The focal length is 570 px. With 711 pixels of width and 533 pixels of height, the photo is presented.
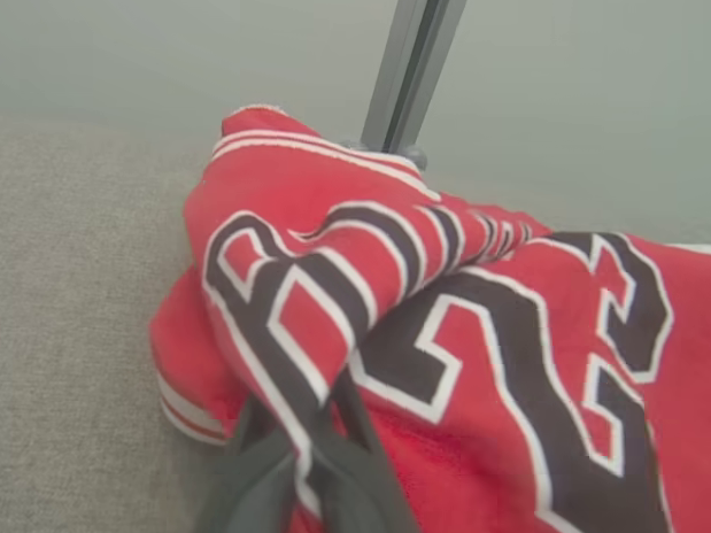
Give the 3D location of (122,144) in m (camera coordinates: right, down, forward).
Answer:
(-0.129, -0.067, 0.307)

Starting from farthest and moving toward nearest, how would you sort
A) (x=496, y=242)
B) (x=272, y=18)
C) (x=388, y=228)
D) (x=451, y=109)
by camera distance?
(x=451, y=109)
(x=272, y=18)
(x=496, y=242)
(x=388, y=228)

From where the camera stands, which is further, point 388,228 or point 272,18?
point 272,18

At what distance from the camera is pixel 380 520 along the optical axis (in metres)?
0.067

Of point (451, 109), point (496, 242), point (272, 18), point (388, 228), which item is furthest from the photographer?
point (451, 109)

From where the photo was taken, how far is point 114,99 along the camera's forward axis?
0.586 m

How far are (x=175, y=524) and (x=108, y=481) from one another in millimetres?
22

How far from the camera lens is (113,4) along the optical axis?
1.734 ft

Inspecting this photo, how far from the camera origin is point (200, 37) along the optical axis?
1.848 ft

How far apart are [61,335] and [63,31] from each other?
47.1cm

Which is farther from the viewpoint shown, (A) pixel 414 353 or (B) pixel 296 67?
(B) pixel 296 67

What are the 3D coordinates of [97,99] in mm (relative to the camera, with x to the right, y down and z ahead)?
(-271, -174, 582)

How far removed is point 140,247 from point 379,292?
0.522ft

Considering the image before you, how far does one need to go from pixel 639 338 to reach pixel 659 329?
1.4cm

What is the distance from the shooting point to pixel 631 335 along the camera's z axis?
5.77 inches

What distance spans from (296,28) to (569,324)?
0.521m

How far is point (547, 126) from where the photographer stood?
2.294ft

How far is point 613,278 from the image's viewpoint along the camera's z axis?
0.489ft

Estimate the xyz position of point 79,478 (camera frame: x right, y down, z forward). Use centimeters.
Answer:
(-7.4, 5.7, 14.6)

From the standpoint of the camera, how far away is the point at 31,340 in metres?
0.176

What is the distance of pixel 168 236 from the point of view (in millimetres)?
239

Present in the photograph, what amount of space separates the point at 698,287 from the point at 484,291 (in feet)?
0.334
